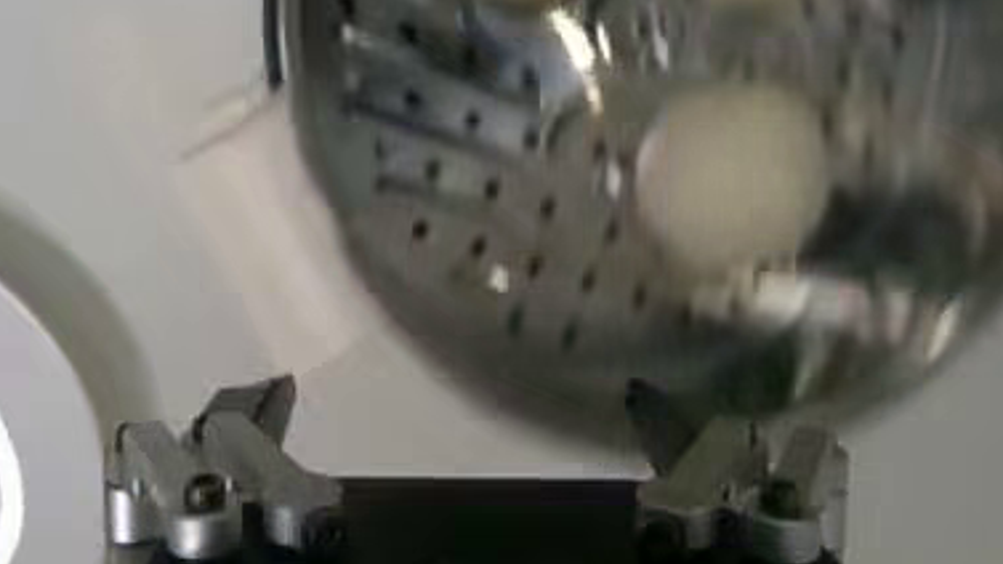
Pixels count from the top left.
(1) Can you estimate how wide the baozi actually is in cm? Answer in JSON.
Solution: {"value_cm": 7.3}
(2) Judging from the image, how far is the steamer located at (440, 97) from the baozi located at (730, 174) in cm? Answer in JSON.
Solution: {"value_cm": 11.1}
